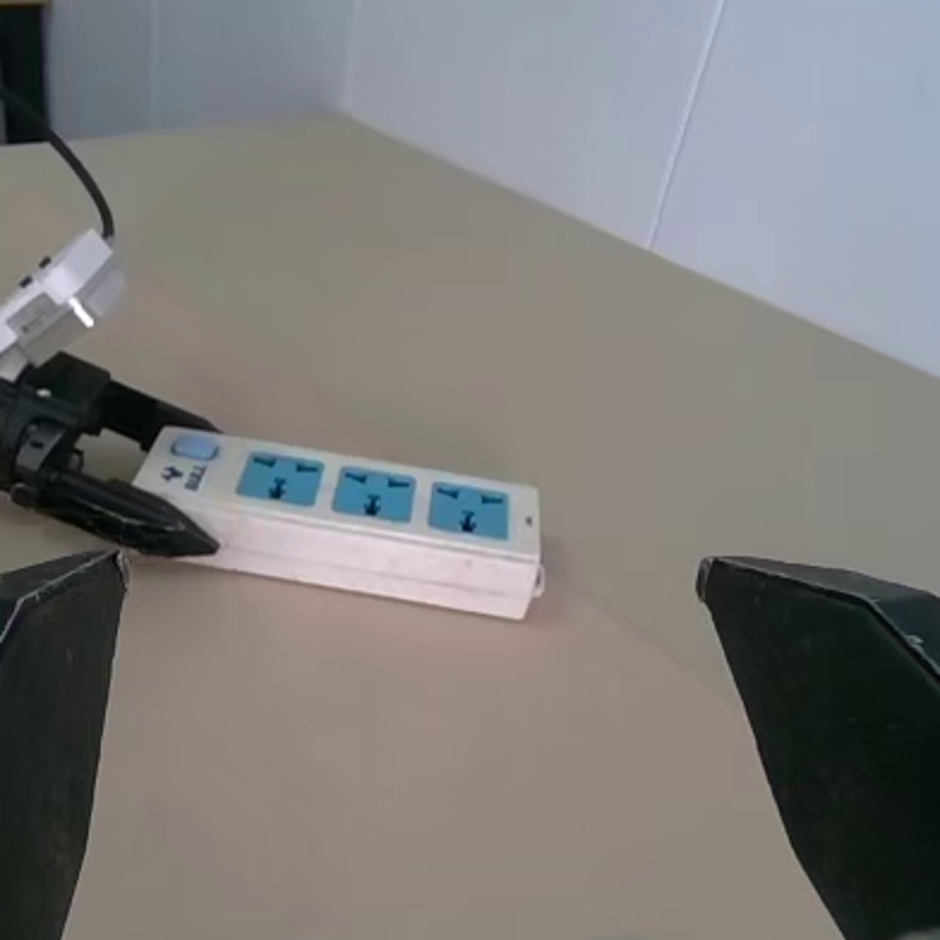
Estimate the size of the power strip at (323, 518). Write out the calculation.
Real size ~ 17.0 cm
Opposite edges: (139, 487), (538, 555)
Size in the image = sqrt((538 - 139)**2 + (555 - 487)**2) = 405 px
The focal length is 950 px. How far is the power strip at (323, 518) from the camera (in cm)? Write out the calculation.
Distance = focal length * real size / size in the image = 950 * 17.0 / 405 = 39.9 cm
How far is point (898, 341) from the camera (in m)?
0.681
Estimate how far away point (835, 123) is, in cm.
66.6
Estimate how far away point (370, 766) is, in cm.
34.0
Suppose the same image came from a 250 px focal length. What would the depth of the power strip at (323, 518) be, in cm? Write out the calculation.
Distance = focal length * real size / size in the image = 250 * 17.0 / 405 = 10.5 cm
